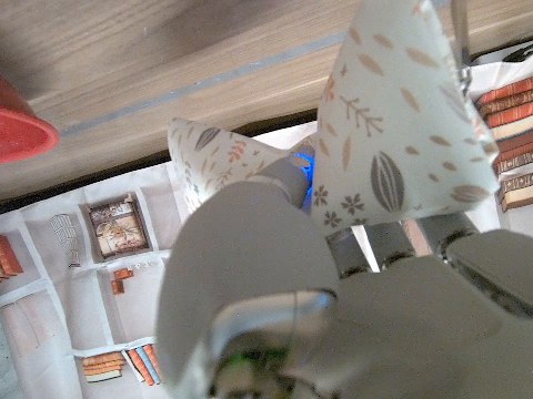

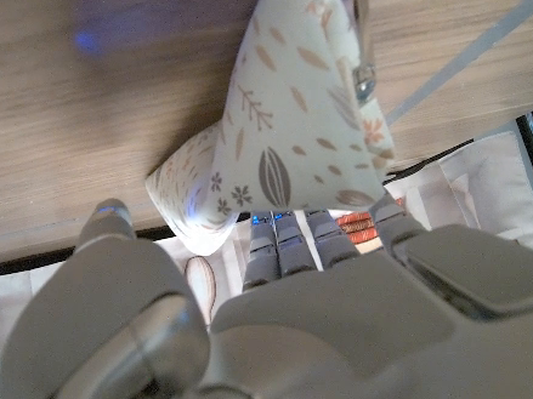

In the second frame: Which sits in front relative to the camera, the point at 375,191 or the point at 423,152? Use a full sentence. In the depth comparison of the point at 375,191 and the point at 423,152, the closer one is the point at 375,191.
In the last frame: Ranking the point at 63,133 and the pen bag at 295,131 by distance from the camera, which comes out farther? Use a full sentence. Of the point at 63,133 and the pen bag at 295,131, the one with the larger depth is the point at 63,133.
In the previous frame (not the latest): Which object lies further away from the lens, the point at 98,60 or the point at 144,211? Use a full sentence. Of the point at 98,60 and the point at 144,211, the one with the larger depth is the point at 144,211.
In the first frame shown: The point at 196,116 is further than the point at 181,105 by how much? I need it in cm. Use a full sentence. The camera's distance to the point at 196,116 is greater than its distance to the point at 181,105 by 5.3 cm.
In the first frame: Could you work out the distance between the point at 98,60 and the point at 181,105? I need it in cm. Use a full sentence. The point at 98,60 and the point at 181,105 are 12.7 cm apart.
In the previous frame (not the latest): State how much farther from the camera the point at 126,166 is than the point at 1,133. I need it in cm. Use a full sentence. The offset in depth of the point at 126,166 relative to the point at 1,133 is 37.8 cm.
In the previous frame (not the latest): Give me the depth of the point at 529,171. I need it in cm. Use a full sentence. From where the picture was taken, the point at 529,171 is about 37.8 cm away.
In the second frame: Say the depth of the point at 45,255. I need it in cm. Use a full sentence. The point at 45,255 appears at a camera distance of 47.8 cm.
